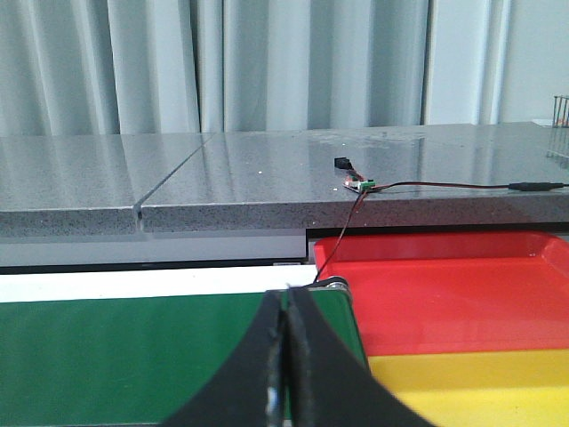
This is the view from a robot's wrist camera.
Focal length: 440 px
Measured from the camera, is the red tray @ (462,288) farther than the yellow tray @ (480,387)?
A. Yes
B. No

A

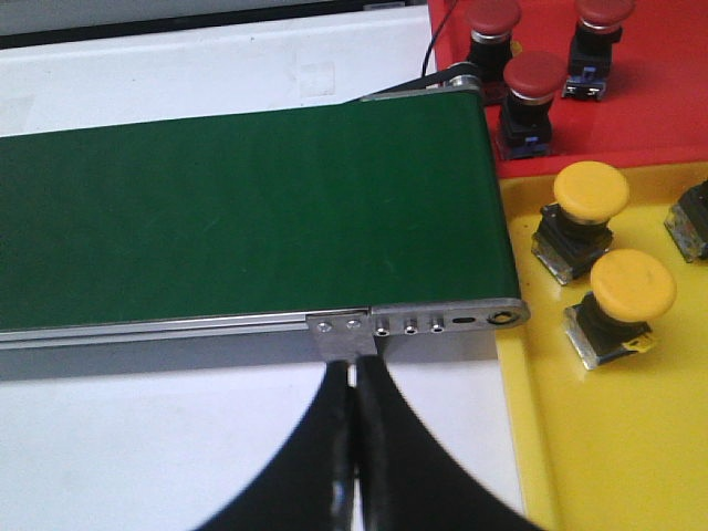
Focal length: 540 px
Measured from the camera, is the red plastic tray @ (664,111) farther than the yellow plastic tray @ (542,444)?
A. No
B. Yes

B

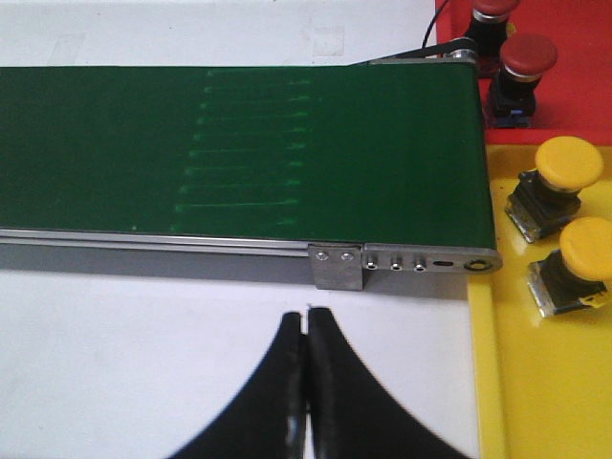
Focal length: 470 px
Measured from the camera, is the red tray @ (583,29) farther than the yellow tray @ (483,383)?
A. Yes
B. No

A

